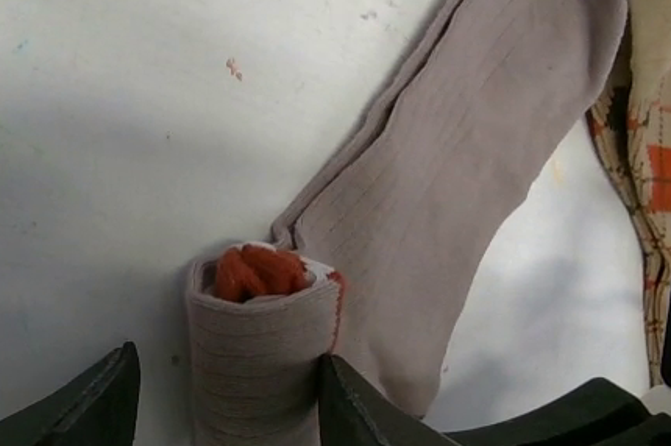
Is the gripper to the left of the sock seen at x=408, y=203 in the image?
a. Yes b. No
a
How much more forward travel do the fingers need to be level with the sock seen at x=408, y=203?
a. 4 centimetres b. 7 centimetres
b
